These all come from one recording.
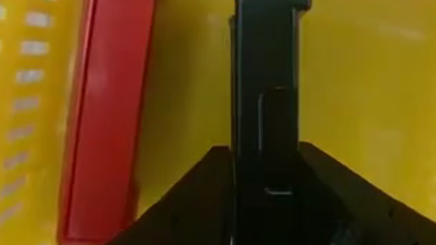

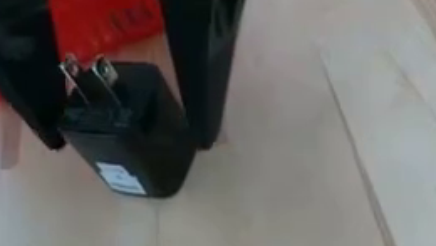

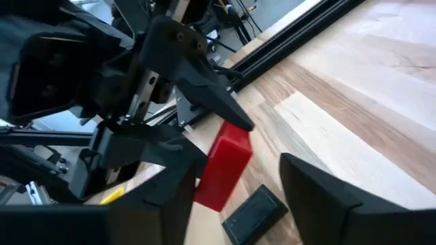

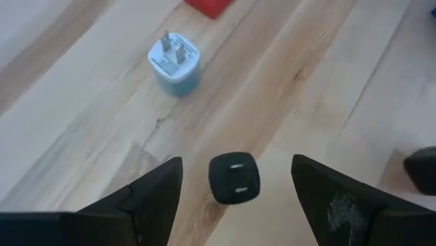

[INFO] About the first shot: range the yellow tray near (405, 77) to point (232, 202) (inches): 3.0
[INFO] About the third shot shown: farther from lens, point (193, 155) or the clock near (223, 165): point (193, 155)
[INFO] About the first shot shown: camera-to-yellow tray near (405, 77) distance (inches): 5.3
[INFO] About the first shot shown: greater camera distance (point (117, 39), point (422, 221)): point (117, 39)
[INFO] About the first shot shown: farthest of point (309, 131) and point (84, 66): point (309, 131)
